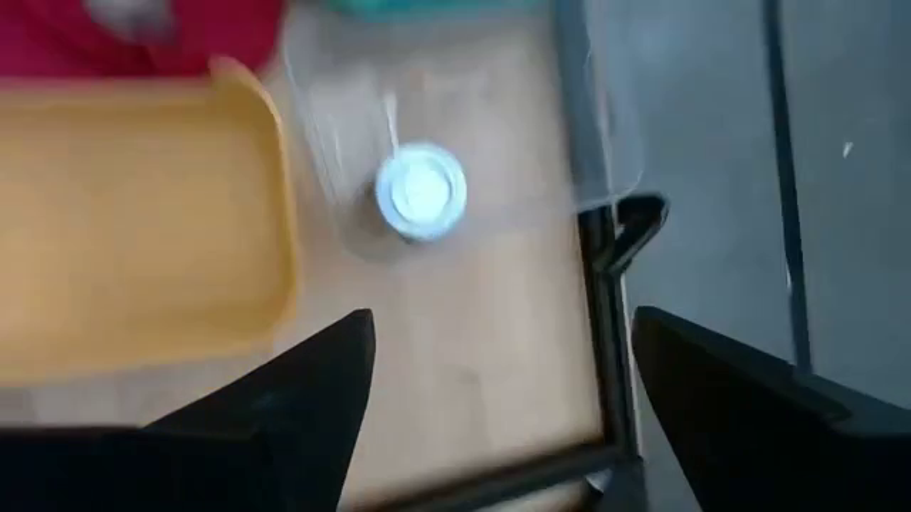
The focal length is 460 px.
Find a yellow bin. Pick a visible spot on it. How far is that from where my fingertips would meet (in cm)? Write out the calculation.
Where the fingertips would meet: at (500, 335), depth: about 10.9 cm
Yellow bin: at (150, 232), depth: about 29.4 cm
Forward = object depth - fingertip depth = 29.4 - 10.9 = 18.5 cm
Right of the fingertips: about -20.6 cm
Down from the fingertips: about -3.4 cm
Straight-line distance = sqrt(forward^2 + right^2 + down^2) = sqrt(18.5^2 + (-20.6)^2 + (-3.4)^2) = 27.9 cm
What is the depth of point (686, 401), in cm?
8.5
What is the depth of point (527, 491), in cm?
36.6
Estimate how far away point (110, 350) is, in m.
0.246
